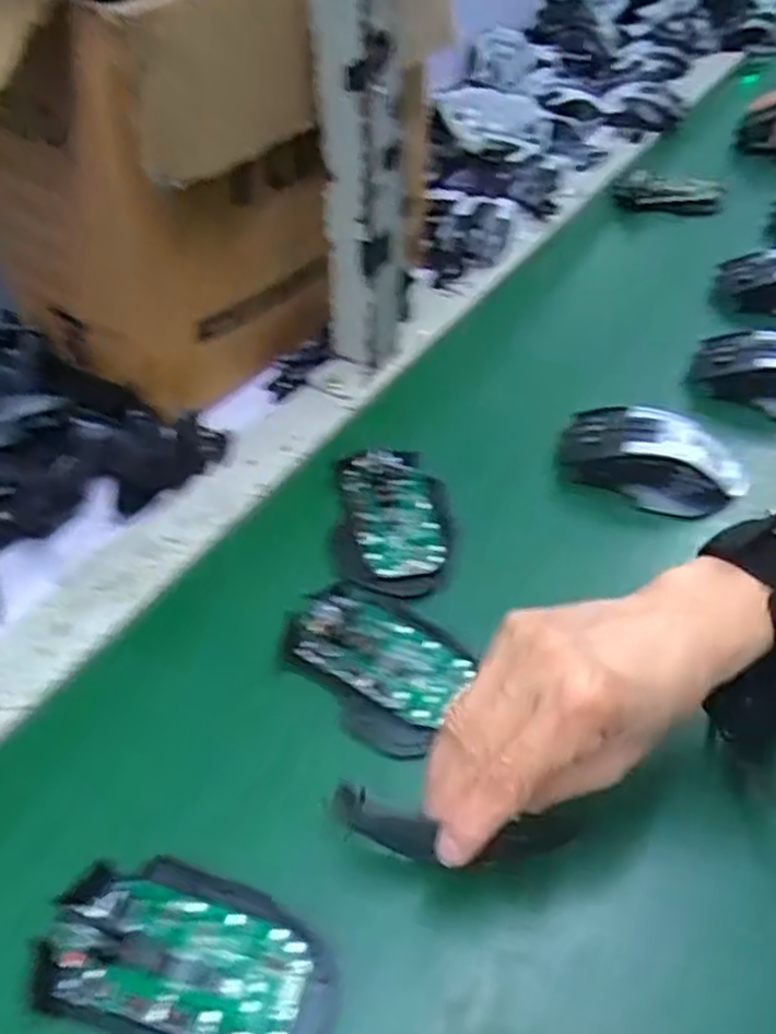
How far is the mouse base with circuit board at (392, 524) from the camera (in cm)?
48.3
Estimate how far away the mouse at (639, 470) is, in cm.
52.2
